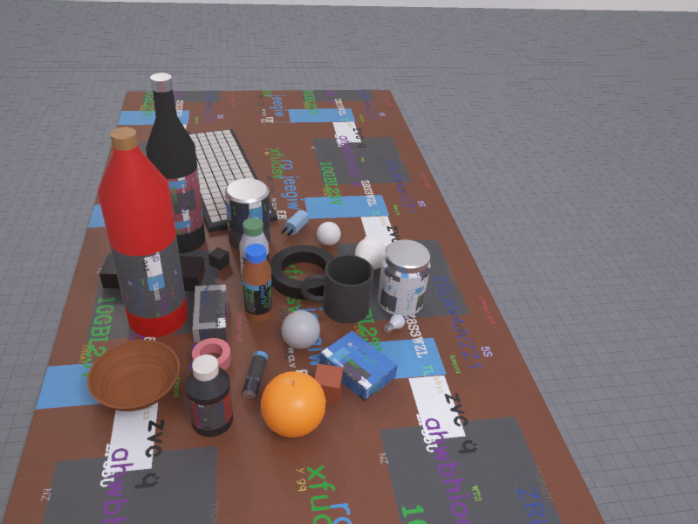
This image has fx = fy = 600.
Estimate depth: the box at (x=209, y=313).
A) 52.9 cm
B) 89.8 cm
B)
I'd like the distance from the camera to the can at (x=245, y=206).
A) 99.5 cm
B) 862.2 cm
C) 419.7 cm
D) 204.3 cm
A)
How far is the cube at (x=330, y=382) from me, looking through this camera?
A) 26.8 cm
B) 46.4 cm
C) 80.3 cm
C)
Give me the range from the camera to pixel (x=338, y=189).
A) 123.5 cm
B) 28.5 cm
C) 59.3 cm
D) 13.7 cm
A)
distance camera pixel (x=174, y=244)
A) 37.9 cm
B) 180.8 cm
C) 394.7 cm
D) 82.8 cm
D)
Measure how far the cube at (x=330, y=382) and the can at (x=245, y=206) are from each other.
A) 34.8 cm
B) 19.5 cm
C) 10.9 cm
A)
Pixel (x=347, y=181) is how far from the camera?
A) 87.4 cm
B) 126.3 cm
B)
